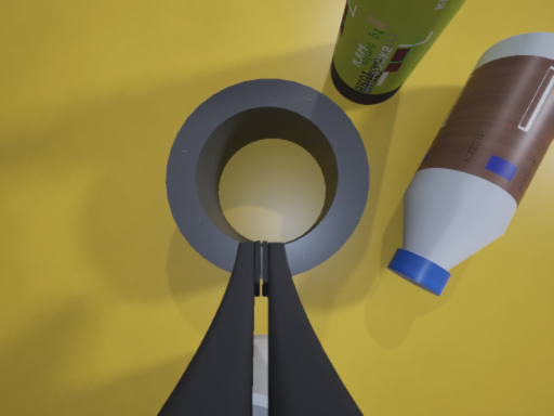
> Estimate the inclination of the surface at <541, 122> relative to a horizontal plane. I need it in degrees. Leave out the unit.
15
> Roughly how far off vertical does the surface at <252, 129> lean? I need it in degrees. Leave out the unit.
0
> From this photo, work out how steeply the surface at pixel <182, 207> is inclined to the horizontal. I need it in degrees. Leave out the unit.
0
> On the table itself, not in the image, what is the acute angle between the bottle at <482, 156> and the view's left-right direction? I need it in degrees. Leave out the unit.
59
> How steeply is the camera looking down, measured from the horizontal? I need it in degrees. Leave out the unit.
84
